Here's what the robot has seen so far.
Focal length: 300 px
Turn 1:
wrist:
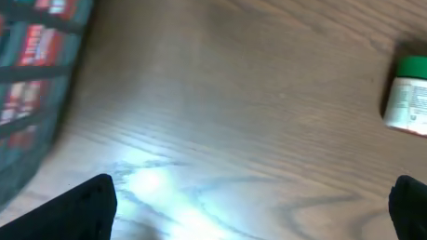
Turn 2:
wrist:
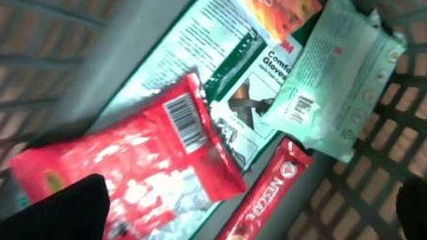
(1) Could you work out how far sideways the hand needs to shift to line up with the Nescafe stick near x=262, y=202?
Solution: Right by 1 centimeter
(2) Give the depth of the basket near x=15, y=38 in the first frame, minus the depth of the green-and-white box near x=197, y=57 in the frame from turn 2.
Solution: -9 centimeters
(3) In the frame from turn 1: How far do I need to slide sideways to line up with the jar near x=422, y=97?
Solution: Right by 18 centimeters
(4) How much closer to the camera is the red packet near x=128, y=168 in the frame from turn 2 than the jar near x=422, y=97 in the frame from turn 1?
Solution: 9 centimeters
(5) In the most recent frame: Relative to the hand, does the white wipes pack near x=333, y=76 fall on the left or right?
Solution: Right
